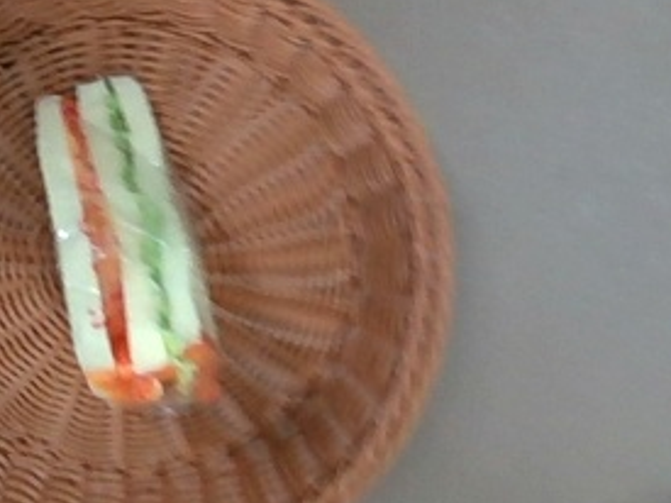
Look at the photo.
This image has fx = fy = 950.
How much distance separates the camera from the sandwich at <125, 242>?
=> I'd estimate 35.1 cm.
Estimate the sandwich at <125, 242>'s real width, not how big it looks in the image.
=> My estimate is 5.0 cm.
